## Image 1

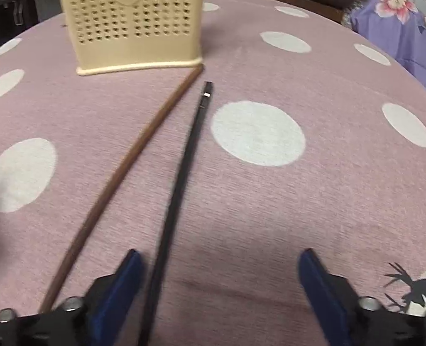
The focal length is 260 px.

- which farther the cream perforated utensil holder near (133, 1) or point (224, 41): Point (224, 41).
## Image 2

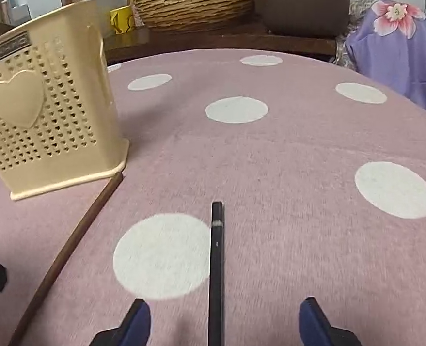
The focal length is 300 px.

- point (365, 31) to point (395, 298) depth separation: 446 mm.
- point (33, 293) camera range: 166 mm.
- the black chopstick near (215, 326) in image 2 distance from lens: 139 mm.
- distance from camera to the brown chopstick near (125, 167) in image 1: 155 mm.
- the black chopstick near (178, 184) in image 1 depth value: 151 mm.
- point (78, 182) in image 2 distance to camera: 256 mm.
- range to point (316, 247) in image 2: 173 mm.
